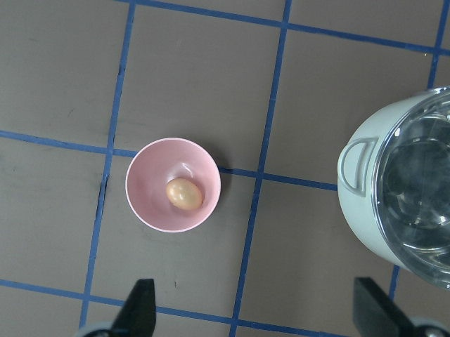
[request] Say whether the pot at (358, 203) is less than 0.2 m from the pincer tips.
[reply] no
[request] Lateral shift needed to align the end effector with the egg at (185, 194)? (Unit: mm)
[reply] left 73 mm
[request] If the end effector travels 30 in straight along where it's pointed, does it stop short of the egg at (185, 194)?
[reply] no
